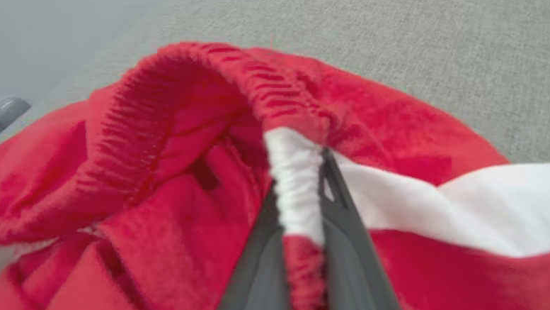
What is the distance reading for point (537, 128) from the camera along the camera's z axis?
14.6cm

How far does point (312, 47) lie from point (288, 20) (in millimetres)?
36

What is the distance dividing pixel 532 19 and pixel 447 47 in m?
0.06

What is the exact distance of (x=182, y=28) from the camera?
250 millimetres

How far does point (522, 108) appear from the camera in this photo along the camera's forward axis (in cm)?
15.4

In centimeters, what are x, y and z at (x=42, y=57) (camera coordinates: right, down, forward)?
(-32.0, -13.4, 47.8)

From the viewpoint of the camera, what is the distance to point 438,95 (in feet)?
0.54

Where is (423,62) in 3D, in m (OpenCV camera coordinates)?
(0.081, -0.050, 0.181)

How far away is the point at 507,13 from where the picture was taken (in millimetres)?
197

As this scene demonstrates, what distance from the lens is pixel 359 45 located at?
0.649 feet

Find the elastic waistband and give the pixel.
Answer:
(296,178)

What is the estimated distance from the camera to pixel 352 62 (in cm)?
19.0

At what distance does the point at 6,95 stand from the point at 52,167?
42.2 cm

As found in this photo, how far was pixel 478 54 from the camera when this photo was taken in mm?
179

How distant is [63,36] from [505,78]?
1.780ft
